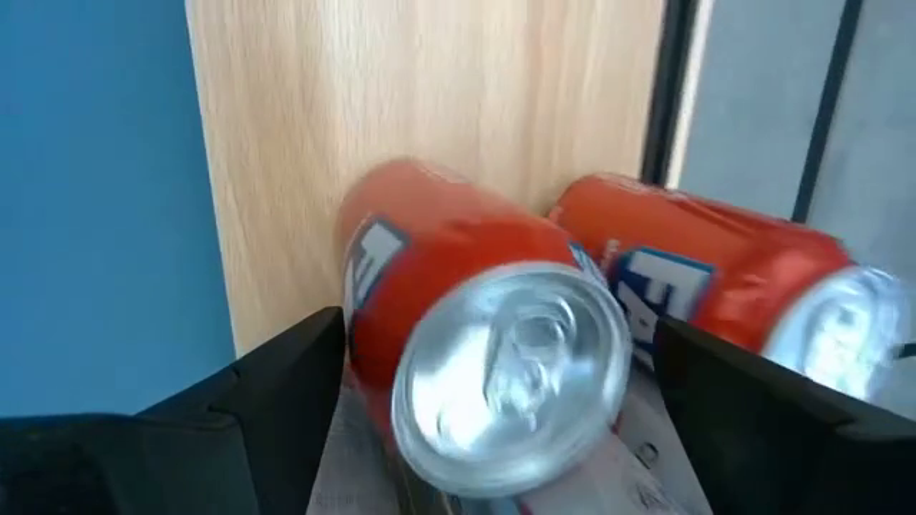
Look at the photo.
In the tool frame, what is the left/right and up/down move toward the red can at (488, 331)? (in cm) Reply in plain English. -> In the plane normal to the approach direction, the tool must move to align with the red can at (488, 331) by 0.4 centimetres to the left and 0.4 centimetres up.
